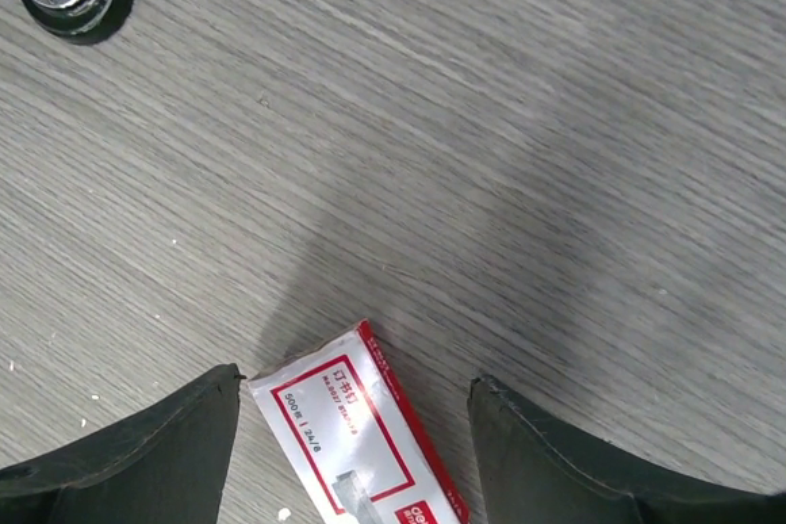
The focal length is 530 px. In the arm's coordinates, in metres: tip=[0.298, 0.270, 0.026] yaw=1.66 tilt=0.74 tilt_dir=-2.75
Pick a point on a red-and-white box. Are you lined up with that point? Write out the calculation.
Red-and-white box: pixel (342, 420)
Where the gripper would land if it went straight down: (352, 381)
Error right in the image ≈ -0.002 m
Error up in the image ≈ -0.013 m
Image right, in the arm's axes = (cos(yaw), sin(yaw)) = (cos(1.66), sin(1.66)) = (-0.089, 0.996)
Image up, in the arm's axes = (-sin(yaw), cos(yaw)) = (-0.996, -0.089)
Move = error right × image right + error up × image up = -0.002 × (-0.089, 0.996) + (-0.013) × (-0.996, -0.089) = (0.013, -0.001) m
Goal = tip + move = (0.298, 0.270) + (0.013, -0.001) = (0.311, 0.269) m
Distance to move = √(0.013² + (-0.001)²) = 0.013 m
Lined up (within 0.02 m)? 0.013 < 0.02, so yes
